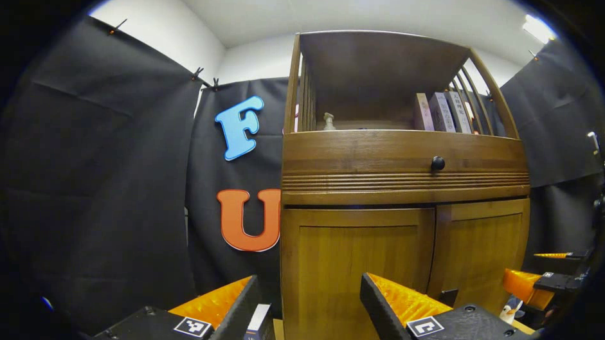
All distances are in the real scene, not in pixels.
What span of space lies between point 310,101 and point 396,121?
33.6cm

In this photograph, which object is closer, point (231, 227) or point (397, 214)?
point (397, 214)

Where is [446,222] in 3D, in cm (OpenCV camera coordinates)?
(25.0, 9.8, 28.3)

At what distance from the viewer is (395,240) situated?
0.983ft

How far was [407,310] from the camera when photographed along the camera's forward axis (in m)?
0.075

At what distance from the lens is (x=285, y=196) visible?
0.339 m

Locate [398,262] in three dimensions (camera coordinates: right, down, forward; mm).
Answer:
(164, 179, 292)

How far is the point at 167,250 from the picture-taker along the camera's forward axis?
619 mm

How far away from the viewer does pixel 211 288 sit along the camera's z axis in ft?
2.428

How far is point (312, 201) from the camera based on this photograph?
1.077 ft

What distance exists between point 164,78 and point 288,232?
93.5cm

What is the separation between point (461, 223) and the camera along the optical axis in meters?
0.276

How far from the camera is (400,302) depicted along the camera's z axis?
86 millimetres

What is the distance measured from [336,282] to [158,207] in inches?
27.50

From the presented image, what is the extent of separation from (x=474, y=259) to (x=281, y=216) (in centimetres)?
38.6

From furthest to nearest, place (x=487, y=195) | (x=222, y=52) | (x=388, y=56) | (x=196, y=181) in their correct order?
(x=222, y=52) > (x=196, y=181) > (x=388, y=56) > (x=487, y=195)

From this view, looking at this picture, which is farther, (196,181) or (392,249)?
(196,181)

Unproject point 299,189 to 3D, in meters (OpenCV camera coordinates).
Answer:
(-0.004, 0.037, 0.338)

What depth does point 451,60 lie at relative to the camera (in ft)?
1.561

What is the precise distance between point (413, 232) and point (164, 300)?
2.960 ft

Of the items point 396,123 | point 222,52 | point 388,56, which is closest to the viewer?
point 388,56

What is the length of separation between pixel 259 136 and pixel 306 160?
0.565 metres
